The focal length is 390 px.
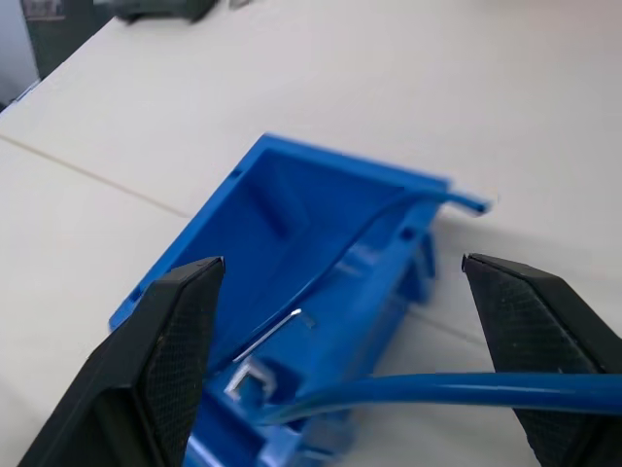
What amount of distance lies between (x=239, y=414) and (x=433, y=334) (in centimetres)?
11.1

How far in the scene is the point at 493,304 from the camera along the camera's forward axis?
0.292ft

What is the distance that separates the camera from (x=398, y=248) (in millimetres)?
163

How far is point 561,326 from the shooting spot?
0.215ft

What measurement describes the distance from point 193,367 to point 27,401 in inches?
11.65

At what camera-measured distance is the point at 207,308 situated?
89mm

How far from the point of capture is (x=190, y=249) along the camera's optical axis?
0.674ft

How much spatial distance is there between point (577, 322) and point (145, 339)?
7.3 centimetres

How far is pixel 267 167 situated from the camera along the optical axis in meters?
0.226

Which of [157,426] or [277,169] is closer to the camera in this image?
[157,426]

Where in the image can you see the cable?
(438, 388)

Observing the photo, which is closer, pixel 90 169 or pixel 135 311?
pixel 135 311

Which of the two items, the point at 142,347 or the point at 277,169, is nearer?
the point at 142,347

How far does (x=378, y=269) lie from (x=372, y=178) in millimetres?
47

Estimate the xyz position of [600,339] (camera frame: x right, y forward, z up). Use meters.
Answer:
(0.048, 0.062, -0.017)

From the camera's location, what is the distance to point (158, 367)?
63 millimetres

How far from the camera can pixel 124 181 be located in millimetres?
401

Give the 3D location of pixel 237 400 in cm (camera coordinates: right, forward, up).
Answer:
(-3.7, 20.7, -9.0)
